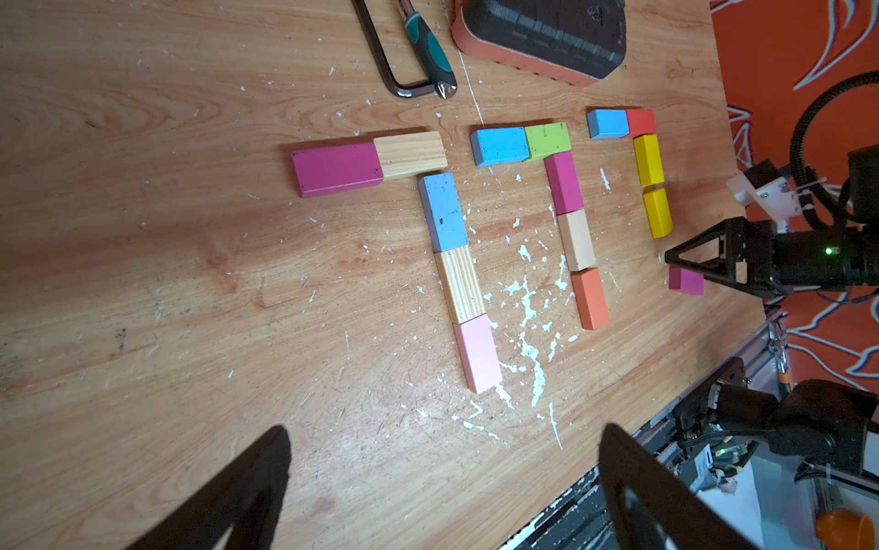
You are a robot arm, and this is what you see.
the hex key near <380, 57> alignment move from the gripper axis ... 5.2 cm left, then 11.7 cm up
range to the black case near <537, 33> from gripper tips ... 31.5 cm
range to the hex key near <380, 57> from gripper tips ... 26.8 cm
